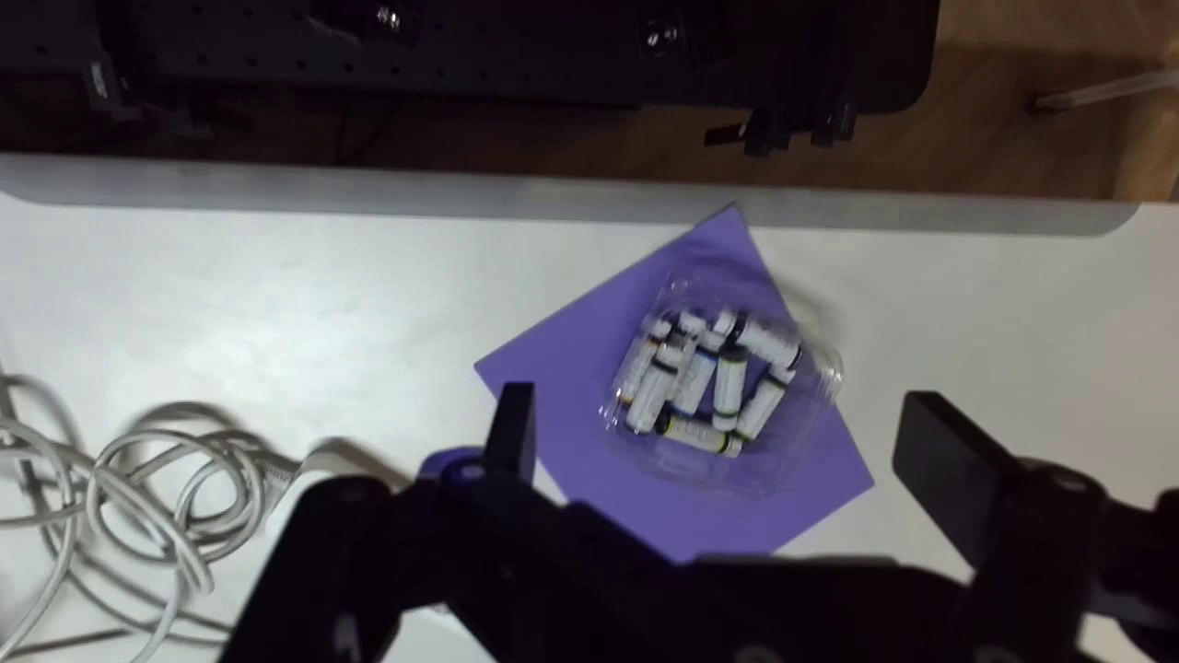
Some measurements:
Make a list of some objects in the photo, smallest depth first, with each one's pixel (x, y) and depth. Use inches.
1. white cable: [187, 543]; 18.3 in
2. white battery: [656, 384]; 21.6 in
3. white battery: [644, 350]; 21.8 in
4. white battery: [730, 370]; 22.1 in
5. white battery: [693, 382]; 22.2 in
6. white battery: [776, 348]; 22.3 in
7. clear plastic container: [717, 388]; 22.6 in
8. purple paper sheet: [572, 356]; 22.7 in
9. white battery: [770, 389]; 23.1 in
10. white battery: [698, 435]; 23.2 in

